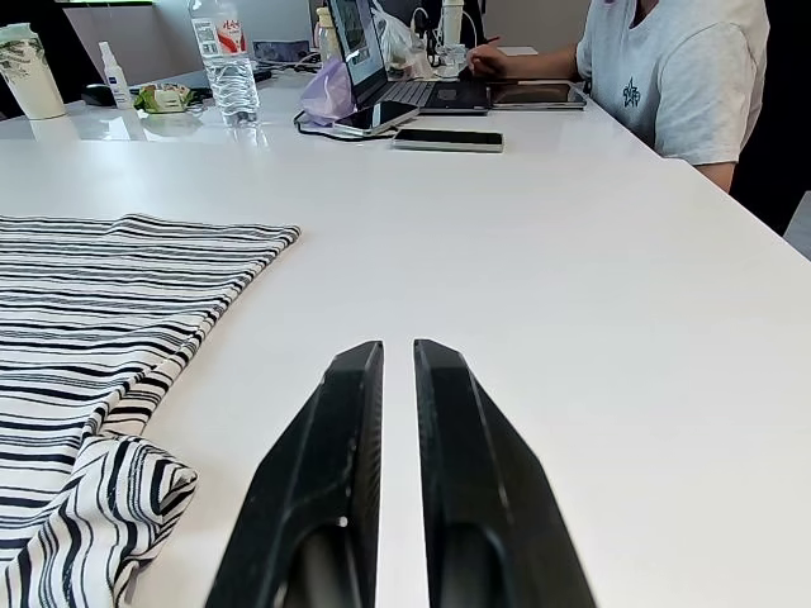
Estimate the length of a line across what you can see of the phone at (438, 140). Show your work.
Actual size ≈ 15.8 cm
Opposite edges: (393, 138), (503, 143)
Apparent size = √((503 − 393)² + (143 − 138)²) = 110 px
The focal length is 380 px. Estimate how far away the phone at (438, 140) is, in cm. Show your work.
Depth = focal length × actual size ÷ apparent size = 380 × 15.8 ÷ 110 = 54.6 cm
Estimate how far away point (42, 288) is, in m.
0.283
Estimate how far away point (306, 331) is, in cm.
24.7
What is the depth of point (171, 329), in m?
0.238
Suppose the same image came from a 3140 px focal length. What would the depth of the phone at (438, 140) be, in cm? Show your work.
Depth = focal length × actual size ÷ apparent size = 3140 × 15.8 ÷ 110 = 451.0 cm
